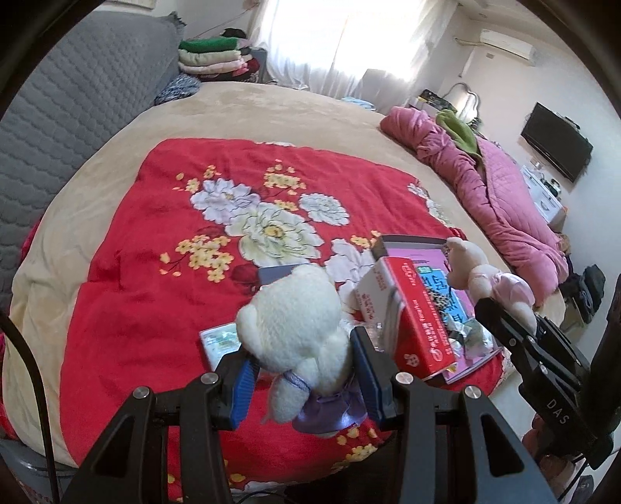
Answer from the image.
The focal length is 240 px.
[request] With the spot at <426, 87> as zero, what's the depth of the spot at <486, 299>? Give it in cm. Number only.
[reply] -212.8
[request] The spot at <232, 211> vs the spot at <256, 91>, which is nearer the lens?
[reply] spot at <232, 211>
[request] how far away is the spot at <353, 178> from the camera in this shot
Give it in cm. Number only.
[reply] 62.0
